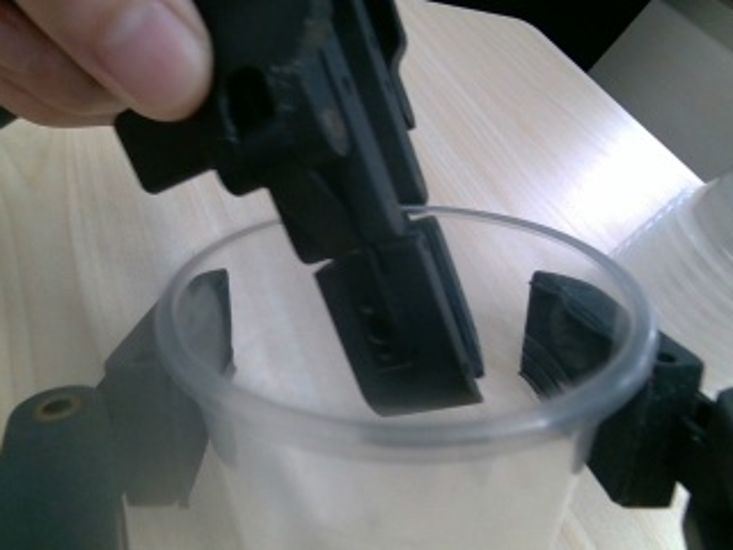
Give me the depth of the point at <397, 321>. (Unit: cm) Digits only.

8.1

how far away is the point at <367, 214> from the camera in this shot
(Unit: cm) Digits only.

9.5

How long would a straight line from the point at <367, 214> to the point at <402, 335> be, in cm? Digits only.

2.6

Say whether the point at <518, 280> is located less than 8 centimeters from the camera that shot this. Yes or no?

No.

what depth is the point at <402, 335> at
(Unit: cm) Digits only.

8.2

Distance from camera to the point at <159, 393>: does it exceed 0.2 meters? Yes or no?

No.

